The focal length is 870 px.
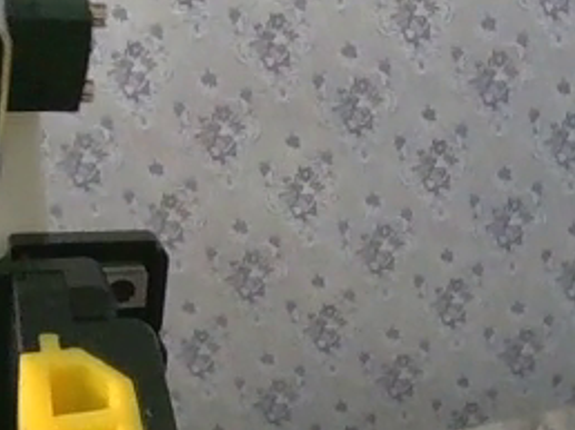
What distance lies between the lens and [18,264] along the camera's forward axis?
0.570 ft

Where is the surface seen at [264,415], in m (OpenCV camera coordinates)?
(-0.022, 0.186, 0.812)

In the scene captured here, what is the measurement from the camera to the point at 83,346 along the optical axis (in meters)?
0.16

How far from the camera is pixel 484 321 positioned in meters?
0.80

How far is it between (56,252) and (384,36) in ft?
1.82

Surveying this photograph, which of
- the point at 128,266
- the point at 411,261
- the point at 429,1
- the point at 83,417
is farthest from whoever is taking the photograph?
the point at 411,261

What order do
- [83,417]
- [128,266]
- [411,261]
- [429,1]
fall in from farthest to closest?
[411,261] → [429,1] → [128,266] → [83,417]

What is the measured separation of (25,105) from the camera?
0.16 m

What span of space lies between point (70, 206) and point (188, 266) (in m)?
0.11

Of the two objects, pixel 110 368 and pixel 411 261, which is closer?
pixel 110 368

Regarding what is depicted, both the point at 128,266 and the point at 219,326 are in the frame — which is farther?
the point at 219,326

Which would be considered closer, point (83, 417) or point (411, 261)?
point (83, 417)

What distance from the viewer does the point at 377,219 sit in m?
0.76

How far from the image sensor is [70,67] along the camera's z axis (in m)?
0.16

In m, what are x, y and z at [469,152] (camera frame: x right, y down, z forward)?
(0.155, -0.054, 0.747)

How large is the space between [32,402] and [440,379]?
705 millimetres

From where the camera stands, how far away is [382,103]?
0.72 m

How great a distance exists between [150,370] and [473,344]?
68.4cm

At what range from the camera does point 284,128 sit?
724 millimetres

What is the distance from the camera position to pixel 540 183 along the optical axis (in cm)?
76.2

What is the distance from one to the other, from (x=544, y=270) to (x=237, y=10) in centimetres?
36.0

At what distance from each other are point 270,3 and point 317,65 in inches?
2.49

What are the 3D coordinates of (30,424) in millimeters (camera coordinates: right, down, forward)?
(-43, 35, 145)
